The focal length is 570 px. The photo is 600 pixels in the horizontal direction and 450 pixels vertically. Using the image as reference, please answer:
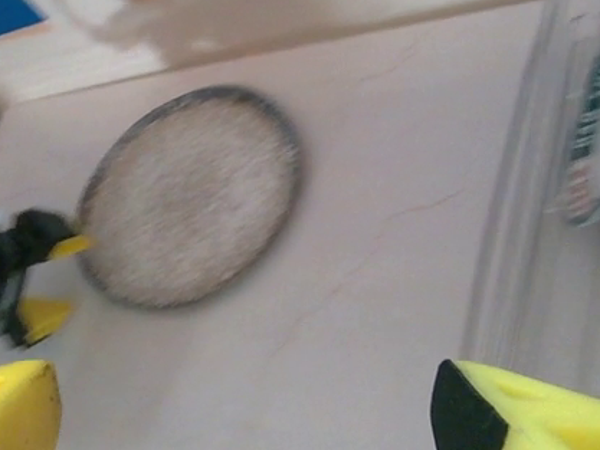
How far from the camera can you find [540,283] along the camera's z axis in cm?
45.1

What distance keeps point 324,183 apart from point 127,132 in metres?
0.272

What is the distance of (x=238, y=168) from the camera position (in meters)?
0.605

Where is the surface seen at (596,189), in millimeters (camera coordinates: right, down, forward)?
(199, -25, 401)

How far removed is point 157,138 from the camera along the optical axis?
2.181 ft

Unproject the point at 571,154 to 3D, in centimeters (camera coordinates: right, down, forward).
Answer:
(21.8, -5.8, 47.6)

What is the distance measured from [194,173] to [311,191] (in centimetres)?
14.2

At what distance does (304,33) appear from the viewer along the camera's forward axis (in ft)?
2.183

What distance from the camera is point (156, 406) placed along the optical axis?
0.520 meters

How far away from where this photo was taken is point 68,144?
751mm

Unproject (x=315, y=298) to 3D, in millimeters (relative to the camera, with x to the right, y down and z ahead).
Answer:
(13, 65, 512)

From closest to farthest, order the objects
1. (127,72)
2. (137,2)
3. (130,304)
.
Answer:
(130,304), (137,2), (127,72)

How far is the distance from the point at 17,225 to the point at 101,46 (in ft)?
1.050

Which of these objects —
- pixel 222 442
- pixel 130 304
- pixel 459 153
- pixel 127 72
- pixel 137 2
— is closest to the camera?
pixel 222 442

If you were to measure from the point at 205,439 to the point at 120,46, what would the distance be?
49.8 cm

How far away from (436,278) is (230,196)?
0.227 metres

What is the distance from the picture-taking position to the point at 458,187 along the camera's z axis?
1.678 feet

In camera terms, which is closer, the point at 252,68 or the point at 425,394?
the point at 425,394

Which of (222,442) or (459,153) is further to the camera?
(459,153)

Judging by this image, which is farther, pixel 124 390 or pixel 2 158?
pixel 2 158

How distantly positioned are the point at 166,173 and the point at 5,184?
29.7 cm

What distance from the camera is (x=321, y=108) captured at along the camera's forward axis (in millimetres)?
610

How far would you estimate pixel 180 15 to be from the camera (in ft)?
2.143
